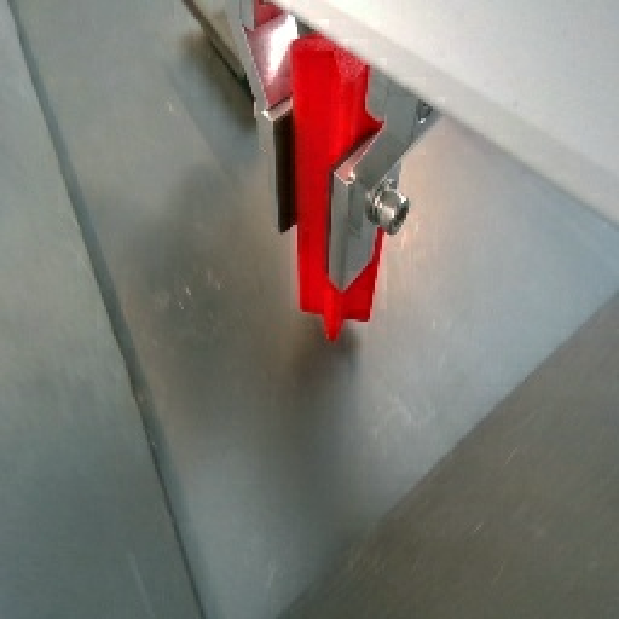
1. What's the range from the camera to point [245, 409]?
18.4 cm
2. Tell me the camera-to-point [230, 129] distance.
27.4 cm
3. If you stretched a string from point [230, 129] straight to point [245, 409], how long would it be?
16.4 cm
